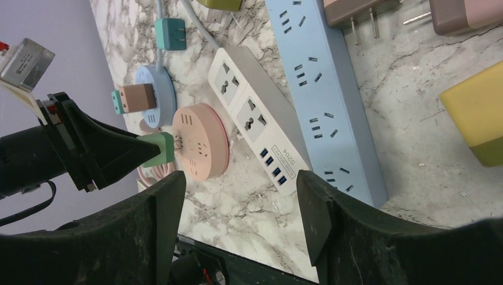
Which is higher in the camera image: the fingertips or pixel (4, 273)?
The fingertips are higher in the camera image.
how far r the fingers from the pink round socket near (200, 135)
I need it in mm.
Something like 198 mm.
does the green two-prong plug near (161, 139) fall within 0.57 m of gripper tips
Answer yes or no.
Yes.
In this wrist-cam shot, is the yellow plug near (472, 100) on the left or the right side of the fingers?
My answer: right.
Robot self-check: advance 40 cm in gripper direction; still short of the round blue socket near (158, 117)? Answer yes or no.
No.
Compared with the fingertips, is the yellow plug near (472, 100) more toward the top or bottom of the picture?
The yellow plug near (472, 100) is closer to the top edge than the fingertips.
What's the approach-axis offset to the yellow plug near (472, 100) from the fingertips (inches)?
The yellow plug near (472, 100) is 0.6 in ahead.
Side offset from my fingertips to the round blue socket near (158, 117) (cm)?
Estimate: 14.9 cm to the left.
